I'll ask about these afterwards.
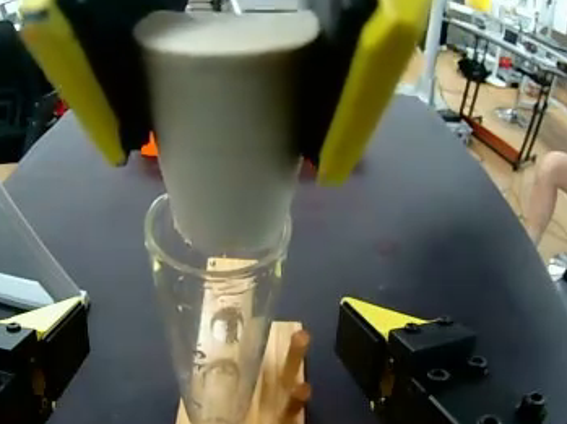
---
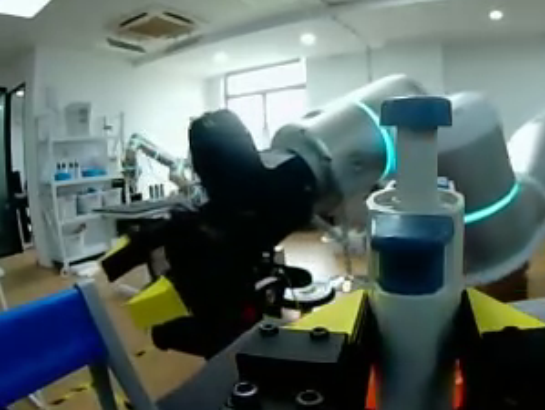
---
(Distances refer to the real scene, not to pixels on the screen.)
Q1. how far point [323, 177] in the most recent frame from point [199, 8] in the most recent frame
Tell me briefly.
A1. About 3824 millimetres apart.

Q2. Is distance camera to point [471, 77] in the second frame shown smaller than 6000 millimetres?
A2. Yes

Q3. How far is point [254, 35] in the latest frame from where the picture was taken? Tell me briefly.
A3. It's roughly 4279 millimetres from the lens.

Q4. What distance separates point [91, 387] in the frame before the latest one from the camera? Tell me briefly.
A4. 202 millimetres or so.

